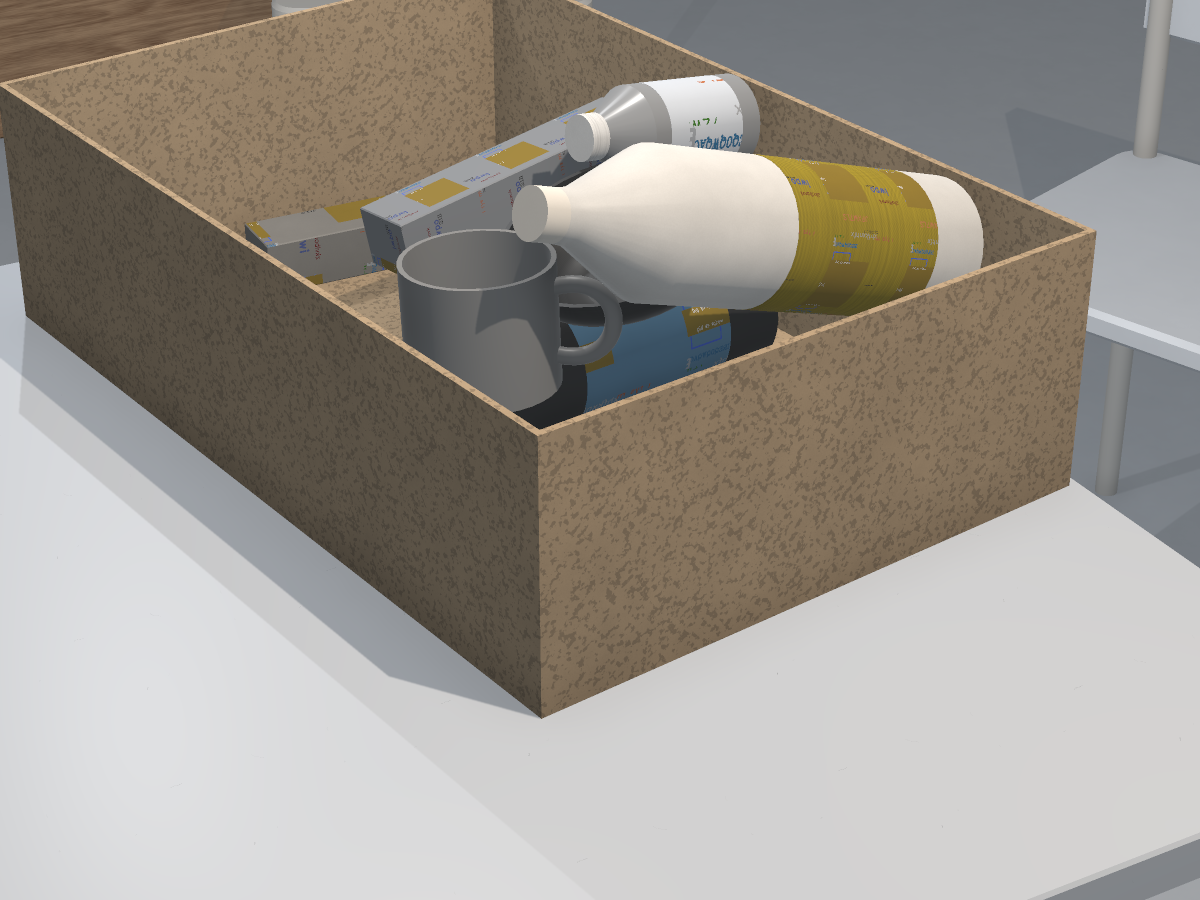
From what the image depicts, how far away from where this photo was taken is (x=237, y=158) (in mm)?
1782

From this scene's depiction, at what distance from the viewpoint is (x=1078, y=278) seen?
1.453m

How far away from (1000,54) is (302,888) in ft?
11.755

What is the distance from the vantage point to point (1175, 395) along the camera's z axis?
340.7 centimetres

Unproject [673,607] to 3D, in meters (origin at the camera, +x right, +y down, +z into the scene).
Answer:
(0.039, 0.085, 1.347)

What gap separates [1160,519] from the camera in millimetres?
3122

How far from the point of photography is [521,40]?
185.2 cm

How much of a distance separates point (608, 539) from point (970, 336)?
0.261 meters

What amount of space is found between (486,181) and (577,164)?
69mm

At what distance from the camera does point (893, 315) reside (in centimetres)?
136.4

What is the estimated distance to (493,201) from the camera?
63.71 inches

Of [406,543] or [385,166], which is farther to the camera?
[385,166]

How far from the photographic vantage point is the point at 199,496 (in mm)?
1517

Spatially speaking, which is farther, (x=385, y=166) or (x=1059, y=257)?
(x=385, y=166)

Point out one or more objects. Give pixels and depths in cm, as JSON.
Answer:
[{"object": "mug", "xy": [499, 320], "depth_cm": 136.4}]

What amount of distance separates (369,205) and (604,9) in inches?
126.57

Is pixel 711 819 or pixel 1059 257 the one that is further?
pixel 1059 257

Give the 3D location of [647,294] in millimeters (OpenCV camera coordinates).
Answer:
(26, -84, 1356)
